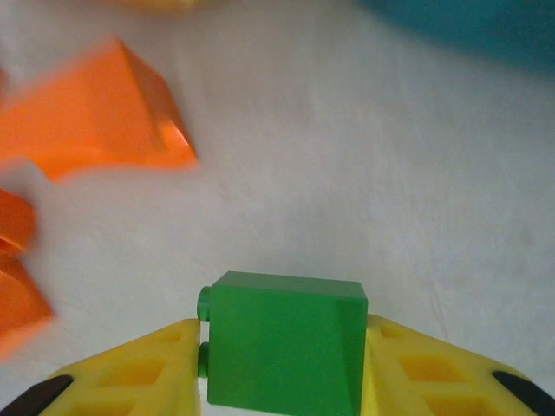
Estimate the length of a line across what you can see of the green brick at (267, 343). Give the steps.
Actual span ≈ 3.6 cm
Edge pixels: (209, 339), (364, 351)
Span in pixels = √((364 - 209)² + (351 - 339)²) = 155 px
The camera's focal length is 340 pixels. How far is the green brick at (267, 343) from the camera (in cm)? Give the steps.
Distance from the camera = focal length · actual span / span in pixels = 340 · 3.6 / 155 = 7.9 cm
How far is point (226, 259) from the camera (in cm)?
13.2
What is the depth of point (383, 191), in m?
0.12
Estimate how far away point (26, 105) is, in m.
0.11
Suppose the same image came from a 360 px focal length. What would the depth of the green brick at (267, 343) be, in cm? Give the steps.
Distance from the camera = focal length · actual span / span in pixels = 360 · 3.6 / 155 = 8.4 cm
